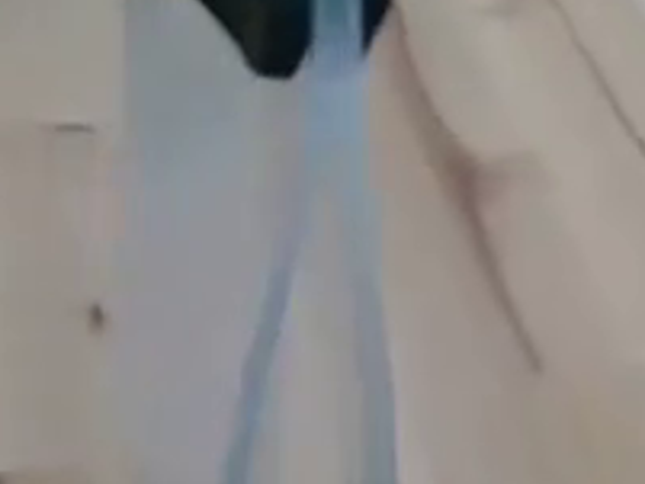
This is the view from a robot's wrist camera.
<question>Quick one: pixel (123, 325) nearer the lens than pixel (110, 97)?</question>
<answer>Yes.</answer>
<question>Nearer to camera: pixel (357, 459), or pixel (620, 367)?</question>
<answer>Pixel (357, 459).</answer>
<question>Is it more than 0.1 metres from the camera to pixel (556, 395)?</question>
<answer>Yes.</answer>
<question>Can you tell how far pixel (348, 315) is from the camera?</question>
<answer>0.340 metres.</answer>
